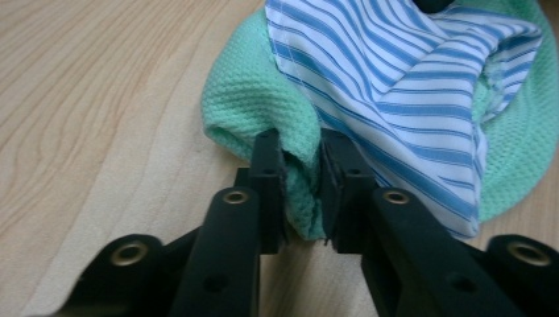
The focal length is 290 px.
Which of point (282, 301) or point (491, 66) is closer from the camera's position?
point (282, 301)

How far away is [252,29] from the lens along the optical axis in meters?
0.111

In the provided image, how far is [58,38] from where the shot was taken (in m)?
0.134

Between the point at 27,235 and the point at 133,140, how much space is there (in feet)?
0.153

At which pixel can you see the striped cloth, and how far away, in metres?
[402,73], 0.129 metres

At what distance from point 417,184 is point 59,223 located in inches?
4.80

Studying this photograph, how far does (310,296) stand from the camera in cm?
9.5

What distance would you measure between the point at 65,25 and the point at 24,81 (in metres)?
0.035

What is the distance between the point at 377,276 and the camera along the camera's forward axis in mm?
70

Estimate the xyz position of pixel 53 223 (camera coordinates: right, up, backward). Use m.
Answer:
(-0.079, -0.023, -0.099)

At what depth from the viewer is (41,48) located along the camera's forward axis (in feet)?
0.431

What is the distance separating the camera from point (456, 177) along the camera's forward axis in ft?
0.308

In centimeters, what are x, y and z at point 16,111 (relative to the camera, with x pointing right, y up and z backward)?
(-10.8, 1.9, -11.6)

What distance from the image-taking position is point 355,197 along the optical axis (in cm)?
7.5

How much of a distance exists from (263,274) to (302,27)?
0.092 metres

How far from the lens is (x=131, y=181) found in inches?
4.22

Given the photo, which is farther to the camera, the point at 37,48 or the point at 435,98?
the point at 37,48

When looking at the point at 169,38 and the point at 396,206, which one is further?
the point at 169,38
